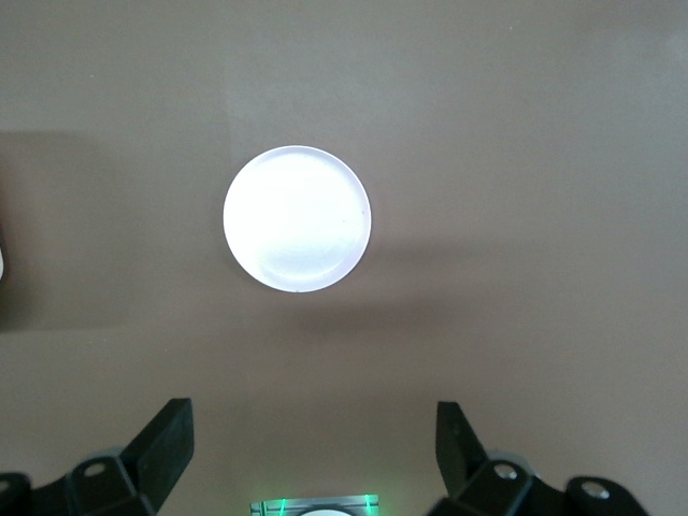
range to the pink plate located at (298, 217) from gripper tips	0.39 meters
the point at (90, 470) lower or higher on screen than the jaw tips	lower
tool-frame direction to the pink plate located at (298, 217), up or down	up
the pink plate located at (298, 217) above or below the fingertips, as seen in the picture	above
